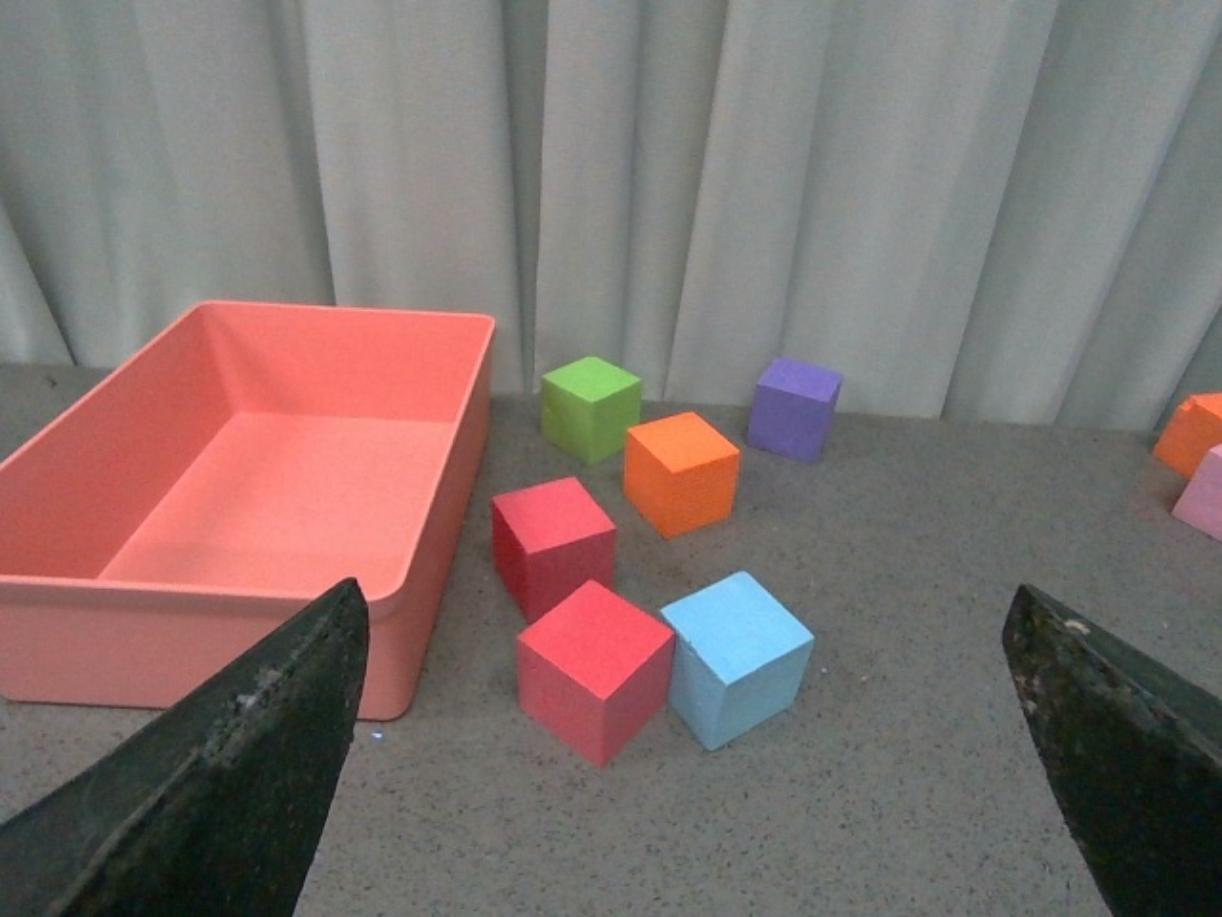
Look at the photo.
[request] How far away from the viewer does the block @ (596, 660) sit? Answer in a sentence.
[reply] I'd estimate 38.4 centimeters.
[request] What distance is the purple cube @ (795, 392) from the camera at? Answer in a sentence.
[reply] The camera is 63.3 centimeters from the purple cube @ (795, 392).
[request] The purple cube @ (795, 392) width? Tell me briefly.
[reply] roughly 6.5 centimeters
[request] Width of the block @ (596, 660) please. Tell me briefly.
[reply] Roughly 8.3 centimeters.
